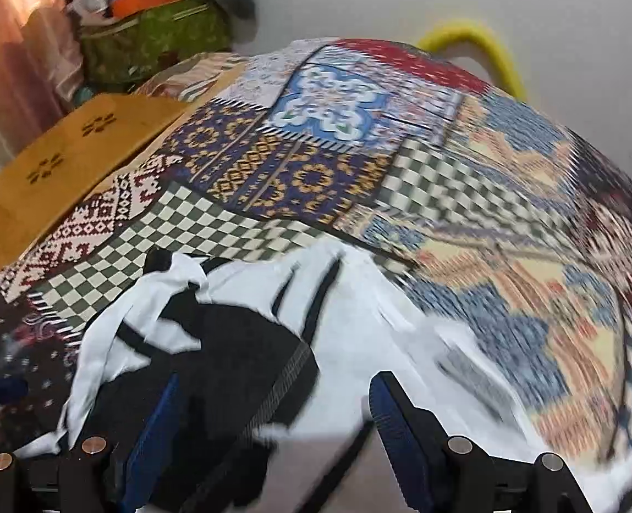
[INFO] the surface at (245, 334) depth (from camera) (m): 0.157
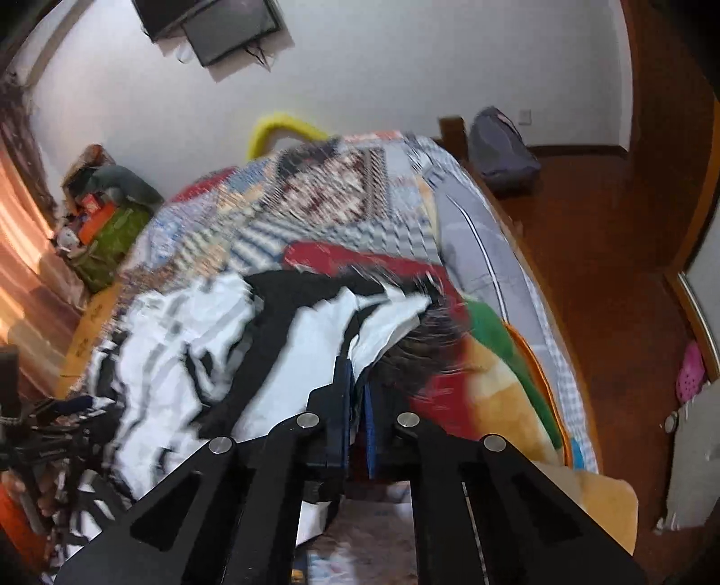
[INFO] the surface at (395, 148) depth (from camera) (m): 0.485
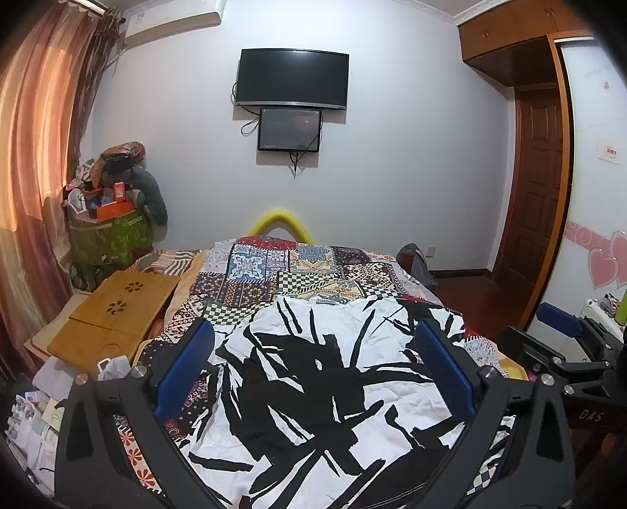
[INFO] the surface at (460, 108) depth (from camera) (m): 1.497
